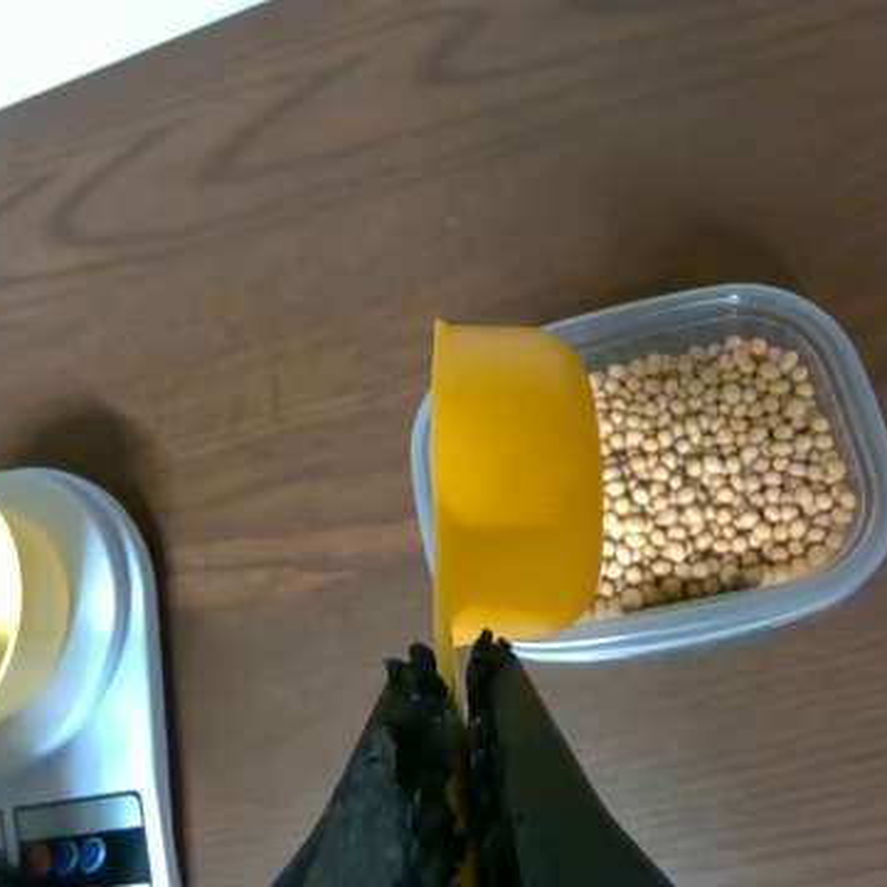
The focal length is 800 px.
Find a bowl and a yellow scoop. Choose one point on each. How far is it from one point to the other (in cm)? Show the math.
Bowl: at (691, 319), depth ≈ 29.0 cm
Yellow scoop: at (516, 434), depth ≈ 10.3 cm
Offset in the image plane ≈ 9.3 cm
Depth offset = 29.0 − 10.3 = 18.7 cm
Total distance = √(offset in the image plane² + depth offset²) = √(9.3² + 18.7²) = 20.9 cm
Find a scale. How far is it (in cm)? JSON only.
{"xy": [38, 797], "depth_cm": 36.0}
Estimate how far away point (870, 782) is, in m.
0.297
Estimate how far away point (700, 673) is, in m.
0.322
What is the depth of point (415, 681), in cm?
9.2
